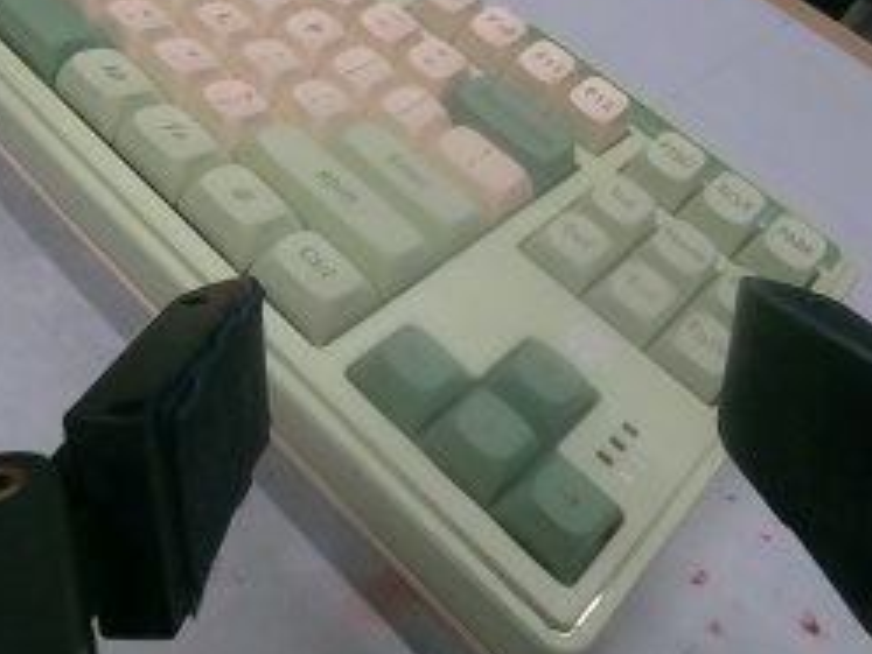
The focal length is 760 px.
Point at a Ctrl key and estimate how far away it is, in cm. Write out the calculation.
Position in the image: (316, 285)
Opposite edges: (279, 241), (346, 326)
Span in pixels = √((346 − 279)² + (326 − 241)²) = 108 px
Actual span ≈ 2.2 cm
Distance = focal length × actual span ÷ span in pixels = 760 × 2.2 ÷ 108 = 15.5 cm
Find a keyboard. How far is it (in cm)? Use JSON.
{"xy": [271, 99], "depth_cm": 18.9}
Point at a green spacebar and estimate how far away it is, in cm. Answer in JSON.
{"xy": [22, 8], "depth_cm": 18.1}
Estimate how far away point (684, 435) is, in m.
0.16
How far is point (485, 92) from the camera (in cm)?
20.4
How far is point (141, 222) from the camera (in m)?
0.16
